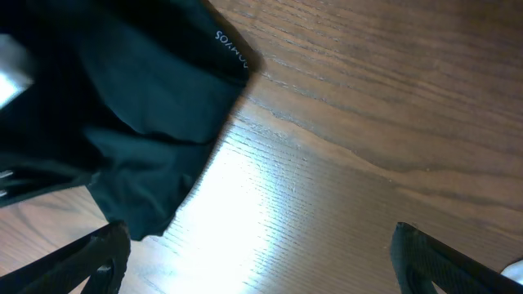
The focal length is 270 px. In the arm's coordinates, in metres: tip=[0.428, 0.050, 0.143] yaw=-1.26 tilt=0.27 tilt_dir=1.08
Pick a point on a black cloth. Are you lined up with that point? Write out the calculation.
Black cloth: at (111, 126)
Going straight down, the gripper lands at: (292, 146)
Gap right in the image ≈ -0.179 m
Gap up in the image ≈ 0.014 m
Image right, in the arm's axes = (cos(yaw), sin(yaw)) = (cos(-1.26), sin(-1.26)) = (0.306, -0.952)
Image up, in the arm's axes = (-sin(yaw), cos(yaw)) = (0.952, 0.306)
Move = gap right × image right + gap up × image up = -0.179 × (0.306, -0.952) + 0.014 × (0.952, 0.306) = (-0.041, 0.175) m
New position = tip + move = (0.428, 0.050) + (-0.041, 0.175) = (0.387, 0.225) m
Length of the move = √((-0.041)² + 0.175²) = 0.180 m
Lined up (within 0.02 m)? 0.180 ≥ 0.02, so no
